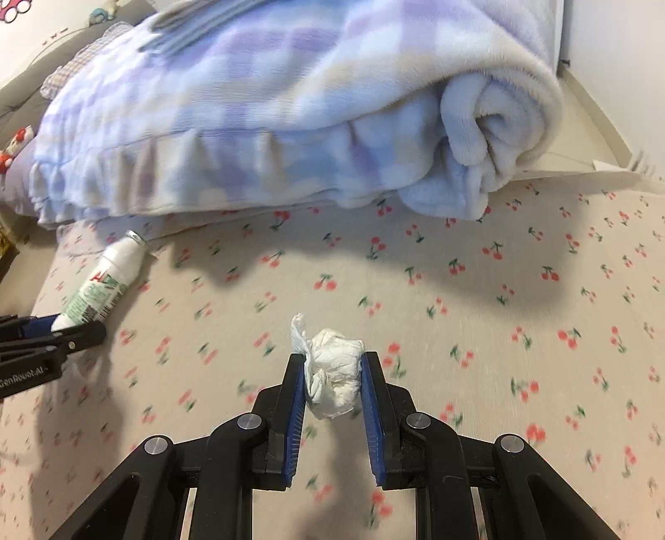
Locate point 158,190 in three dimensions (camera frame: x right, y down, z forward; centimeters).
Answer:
(-14.0, -7.0, 19.1)

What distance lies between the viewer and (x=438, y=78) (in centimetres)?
10.3

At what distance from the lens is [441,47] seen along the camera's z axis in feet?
0.289

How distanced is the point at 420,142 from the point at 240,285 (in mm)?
163

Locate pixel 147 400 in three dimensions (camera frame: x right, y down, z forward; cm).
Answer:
(-14.0, 9.4, 16.8)

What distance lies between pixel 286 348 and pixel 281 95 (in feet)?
0.514

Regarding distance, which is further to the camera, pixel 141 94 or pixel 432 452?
pixel 141 94

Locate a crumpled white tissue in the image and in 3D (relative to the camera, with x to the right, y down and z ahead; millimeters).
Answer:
(332,374), at (1, 41, 115)

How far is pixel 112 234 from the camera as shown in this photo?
291 mm

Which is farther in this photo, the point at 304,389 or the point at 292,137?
the point at 292,137

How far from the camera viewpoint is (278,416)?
7.7 cm

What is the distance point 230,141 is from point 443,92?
134mm

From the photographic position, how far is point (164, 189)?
188 mm

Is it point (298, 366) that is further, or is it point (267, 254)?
point (267, 254)

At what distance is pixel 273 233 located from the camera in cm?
23.4

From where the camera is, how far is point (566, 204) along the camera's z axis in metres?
0.194

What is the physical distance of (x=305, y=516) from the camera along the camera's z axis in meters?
0.115

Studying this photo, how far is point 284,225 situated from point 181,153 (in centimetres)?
10.5
